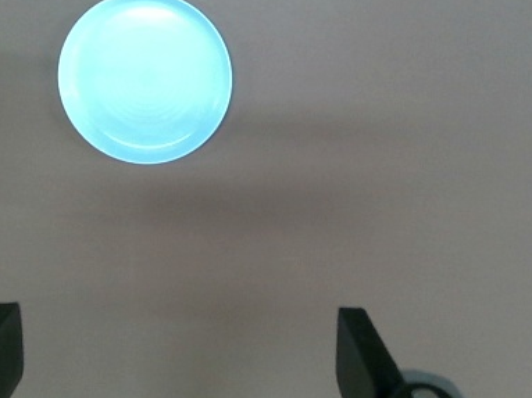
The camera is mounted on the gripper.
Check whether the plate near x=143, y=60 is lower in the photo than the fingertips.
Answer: no
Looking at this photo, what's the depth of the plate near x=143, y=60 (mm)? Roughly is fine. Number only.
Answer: 587
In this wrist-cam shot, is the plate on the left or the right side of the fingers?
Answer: left
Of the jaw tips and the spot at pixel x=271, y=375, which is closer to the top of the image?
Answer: the jaw tips
